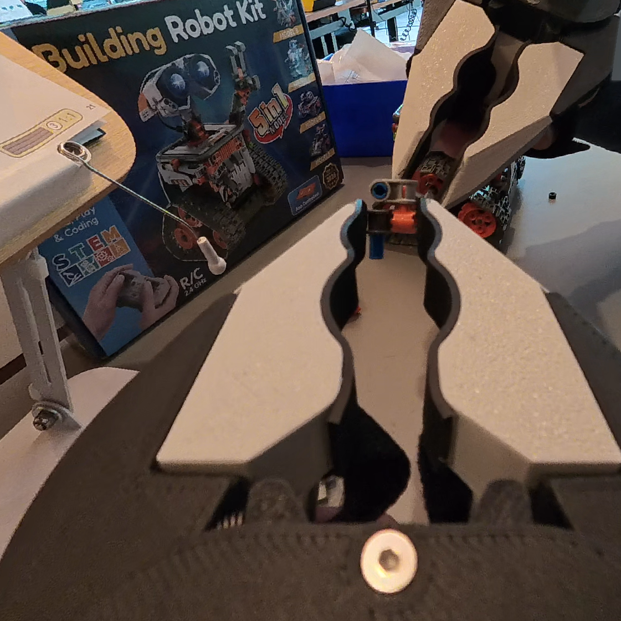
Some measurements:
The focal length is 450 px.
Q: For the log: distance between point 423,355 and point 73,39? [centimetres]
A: 31.3 centimetres
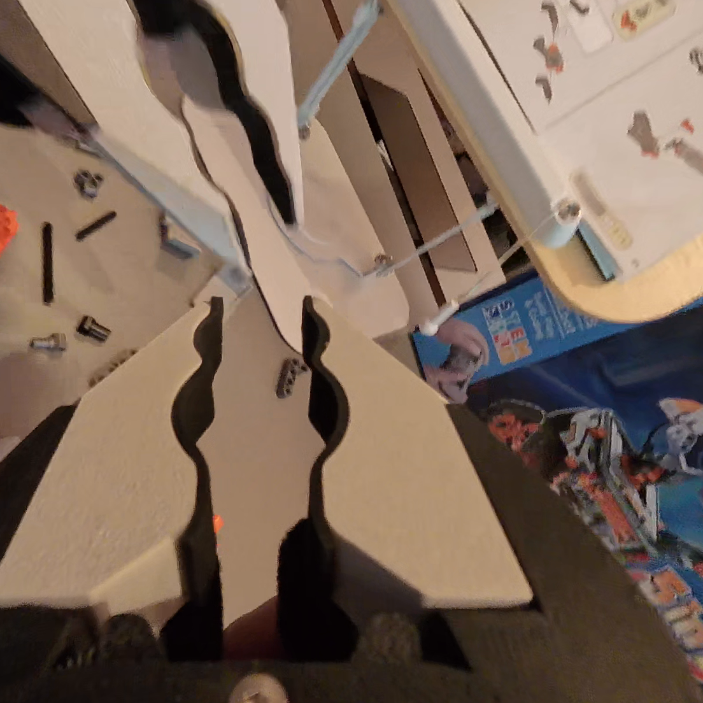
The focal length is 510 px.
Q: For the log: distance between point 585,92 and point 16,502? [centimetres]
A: 31.8 centimetres
